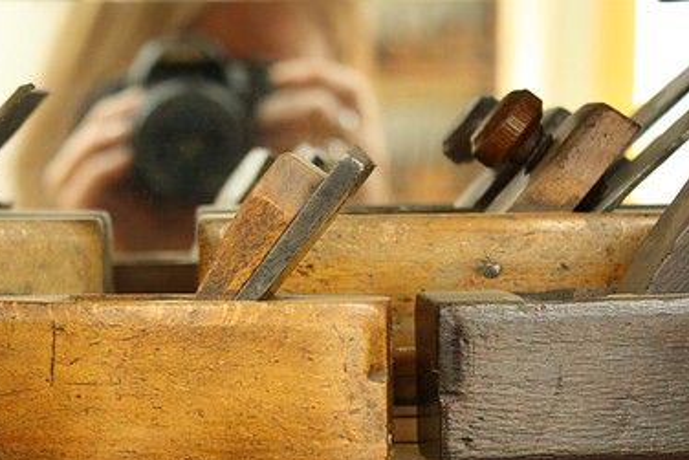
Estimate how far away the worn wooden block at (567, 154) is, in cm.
105.0
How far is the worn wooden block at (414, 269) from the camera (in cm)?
102.9
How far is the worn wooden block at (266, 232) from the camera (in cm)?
93.7
